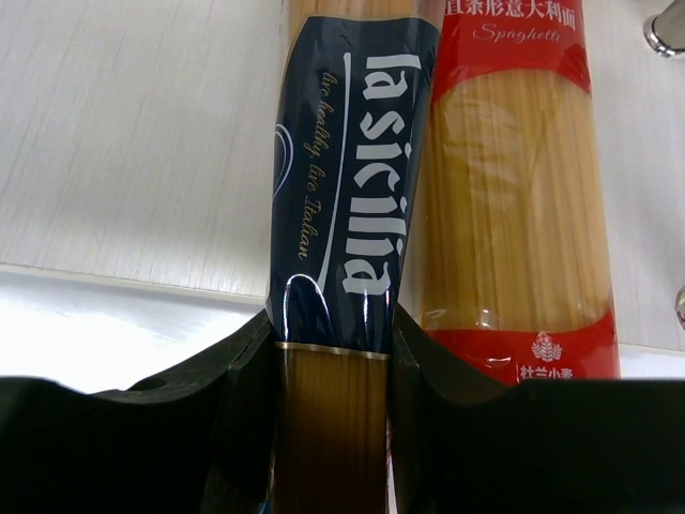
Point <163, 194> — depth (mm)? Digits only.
175
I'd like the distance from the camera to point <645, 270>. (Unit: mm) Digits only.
191
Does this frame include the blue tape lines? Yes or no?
No
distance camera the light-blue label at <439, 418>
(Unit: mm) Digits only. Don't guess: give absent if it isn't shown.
absent
